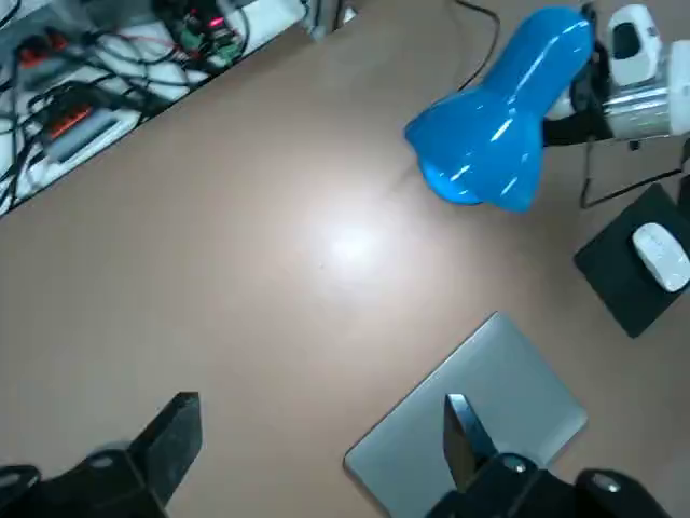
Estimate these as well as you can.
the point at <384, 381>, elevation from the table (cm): 0.0
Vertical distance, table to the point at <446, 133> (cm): 31.2
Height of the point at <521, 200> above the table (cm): 31.2
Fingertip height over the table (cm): 41.5
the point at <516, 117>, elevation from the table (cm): 32.5
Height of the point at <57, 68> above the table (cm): 1.6
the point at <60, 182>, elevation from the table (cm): 0.0
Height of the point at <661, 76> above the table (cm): 24.8
